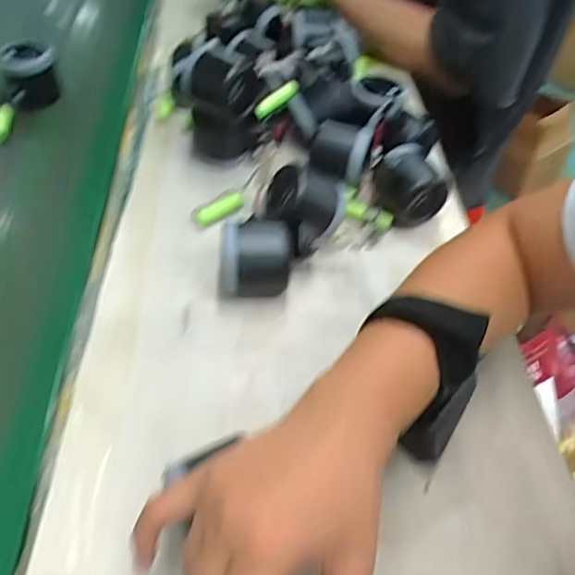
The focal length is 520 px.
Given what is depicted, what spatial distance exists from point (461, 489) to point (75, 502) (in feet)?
0.795

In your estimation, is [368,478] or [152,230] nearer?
[368,478]

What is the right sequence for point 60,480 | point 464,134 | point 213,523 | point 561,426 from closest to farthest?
point 213,523, point 60,480, point 464,134, point 561,426

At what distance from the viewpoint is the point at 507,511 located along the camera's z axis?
32.9cm

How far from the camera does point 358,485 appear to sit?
0.817ft

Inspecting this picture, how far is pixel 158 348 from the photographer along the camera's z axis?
0.408 metres

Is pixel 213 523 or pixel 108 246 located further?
pixel 108 246

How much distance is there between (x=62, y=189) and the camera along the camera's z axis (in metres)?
0.789

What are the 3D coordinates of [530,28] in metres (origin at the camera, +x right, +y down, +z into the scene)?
(0.271, -0.290, 0.584)

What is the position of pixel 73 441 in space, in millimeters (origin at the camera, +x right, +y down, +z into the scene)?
(-141, 101, 344)

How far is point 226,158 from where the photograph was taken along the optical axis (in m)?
0.558

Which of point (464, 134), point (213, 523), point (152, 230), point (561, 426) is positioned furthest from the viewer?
point (561, 426)

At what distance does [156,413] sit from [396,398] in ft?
0.582

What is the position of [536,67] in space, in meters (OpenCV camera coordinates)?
(0.315, -0.278, 0.660)

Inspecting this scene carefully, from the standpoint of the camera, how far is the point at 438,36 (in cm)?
64.6

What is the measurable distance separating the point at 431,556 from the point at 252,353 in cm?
18.3

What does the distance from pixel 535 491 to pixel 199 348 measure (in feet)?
0.841

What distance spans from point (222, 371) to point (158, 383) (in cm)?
4.8

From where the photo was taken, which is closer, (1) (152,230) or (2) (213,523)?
(2) (213,523)

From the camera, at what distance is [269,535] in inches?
8.81

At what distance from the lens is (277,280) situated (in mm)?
422

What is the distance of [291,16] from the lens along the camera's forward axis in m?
0.642

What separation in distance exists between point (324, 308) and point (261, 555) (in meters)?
0.240
